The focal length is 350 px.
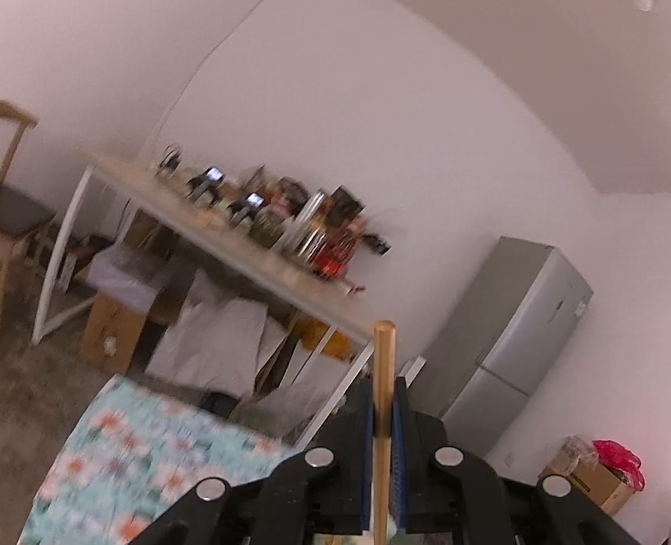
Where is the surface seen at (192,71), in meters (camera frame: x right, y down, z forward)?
(-0.964, -1.328, 1.850)

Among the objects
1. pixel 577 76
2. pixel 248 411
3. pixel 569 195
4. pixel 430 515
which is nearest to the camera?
pixel 430 515

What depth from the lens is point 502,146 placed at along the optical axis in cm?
225.9

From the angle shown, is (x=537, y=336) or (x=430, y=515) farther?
(x=537, y=336)

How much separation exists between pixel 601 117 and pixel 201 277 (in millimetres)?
2727

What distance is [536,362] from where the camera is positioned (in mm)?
1888

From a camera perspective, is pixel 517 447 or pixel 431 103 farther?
pixel 431 103

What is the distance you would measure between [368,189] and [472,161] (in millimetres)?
799

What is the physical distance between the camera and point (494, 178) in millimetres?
2276

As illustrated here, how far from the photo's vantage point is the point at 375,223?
217.9 centimetres

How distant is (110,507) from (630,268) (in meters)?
2.77

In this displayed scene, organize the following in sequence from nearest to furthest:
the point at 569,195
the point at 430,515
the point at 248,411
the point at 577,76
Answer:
the point at 430,515 < the point at 248,411 < the point at 577,76 < the point at 569,195

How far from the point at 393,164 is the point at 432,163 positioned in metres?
0.28

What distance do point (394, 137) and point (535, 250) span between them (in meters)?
1.16

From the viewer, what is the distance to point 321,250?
4.701 ft

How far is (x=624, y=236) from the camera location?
6.373 feet

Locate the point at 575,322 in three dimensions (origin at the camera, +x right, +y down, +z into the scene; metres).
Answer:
(1.590, 0.304, 1.883)

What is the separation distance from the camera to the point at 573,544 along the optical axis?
36 mm

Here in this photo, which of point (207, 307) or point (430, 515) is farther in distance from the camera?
point (207, 307)

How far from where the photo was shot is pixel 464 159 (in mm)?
2227

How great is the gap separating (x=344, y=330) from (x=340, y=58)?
1905 mm

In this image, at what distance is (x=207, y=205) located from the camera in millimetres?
1273

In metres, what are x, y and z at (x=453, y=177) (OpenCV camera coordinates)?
(0.797, -0.669, 2.231)
